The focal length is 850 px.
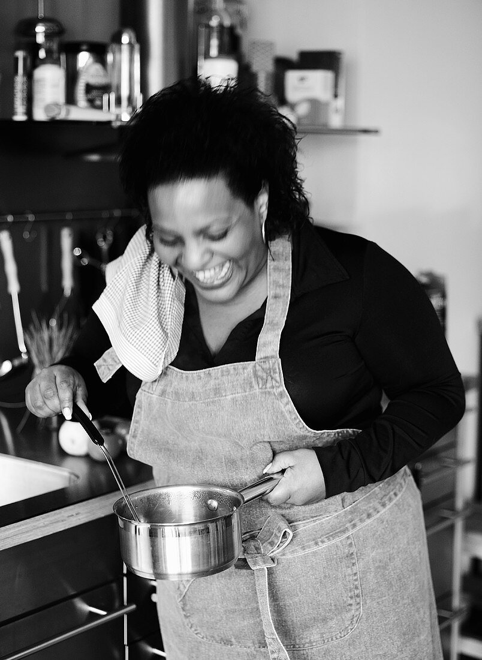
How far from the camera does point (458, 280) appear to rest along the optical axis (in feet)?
8.96

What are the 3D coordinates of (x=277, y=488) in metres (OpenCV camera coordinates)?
(0.05, 0.21, 1.11)

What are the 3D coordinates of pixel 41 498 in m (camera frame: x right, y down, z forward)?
(-0.31, 0.27, 1.34)

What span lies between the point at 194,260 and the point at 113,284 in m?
0.25

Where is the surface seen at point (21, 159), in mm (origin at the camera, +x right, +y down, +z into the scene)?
(-487, -377, 1879)

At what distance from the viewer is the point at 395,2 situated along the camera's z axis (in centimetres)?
231

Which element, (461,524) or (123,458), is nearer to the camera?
(123,458)

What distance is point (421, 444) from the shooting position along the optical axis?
3.95ft

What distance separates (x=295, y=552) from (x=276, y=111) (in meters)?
0.64

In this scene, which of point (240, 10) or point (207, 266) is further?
point (240, 10)

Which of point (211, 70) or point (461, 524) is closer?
point (211, 70)

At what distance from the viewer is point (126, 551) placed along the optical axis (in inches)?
40.9

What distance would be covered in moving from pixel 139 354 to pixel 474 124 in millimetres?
1825

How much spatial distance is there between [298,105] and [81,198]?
60 centimetres

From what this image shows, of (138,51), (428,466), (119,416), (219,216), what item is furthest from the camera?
(428,466)

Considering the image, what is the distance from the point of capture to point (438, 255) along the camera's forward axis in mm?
2615

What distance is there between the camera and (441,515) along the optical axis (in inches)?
89.6

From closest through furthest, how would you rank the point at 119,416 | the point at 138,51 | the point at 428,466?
the point at 119,416
the point at 138,51
the point at 428,466

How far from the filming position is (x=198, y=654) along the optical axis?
1.30 meters

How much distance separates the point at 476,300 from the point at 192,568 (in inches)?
80.6

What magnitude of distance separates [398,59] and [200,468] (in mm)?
1518

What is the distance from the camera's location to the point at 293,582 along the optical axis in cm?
123

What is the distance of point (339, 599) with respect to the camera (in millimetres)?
1226
